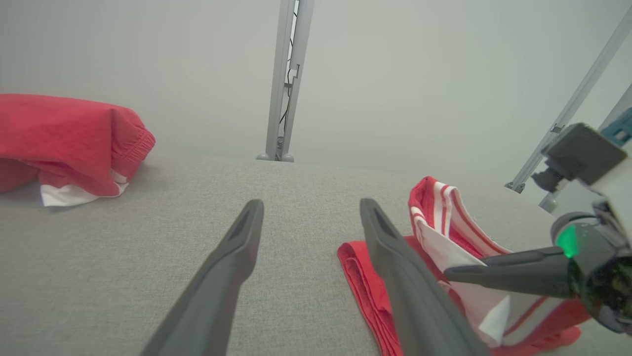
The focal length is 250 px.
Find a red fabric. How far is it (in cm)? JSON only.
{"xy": [77, 139], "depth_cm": 22.8}
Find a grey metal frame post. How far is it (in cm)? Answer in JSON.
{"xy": [532, 161], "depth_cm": 92.3}
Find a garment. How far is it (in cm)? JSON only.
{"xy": [523, 323], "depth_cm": 16.5}
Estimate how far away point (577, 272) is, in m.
0.14
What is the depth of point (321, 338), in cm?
19.8
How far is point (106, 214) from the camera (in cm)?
26.2
